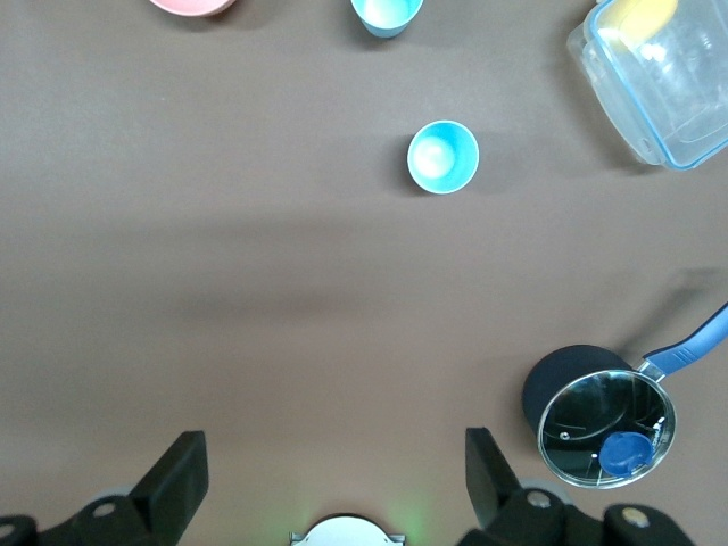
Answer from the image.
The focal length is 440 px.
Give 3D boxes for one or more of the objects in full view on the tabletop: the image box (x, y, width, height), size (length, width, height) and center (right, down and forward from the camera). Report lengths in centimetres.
light blue cup: [407, 121, 72, 74]; [8.1, 7.5, 4.7]; [9.2, -13.8, 52.6] cm

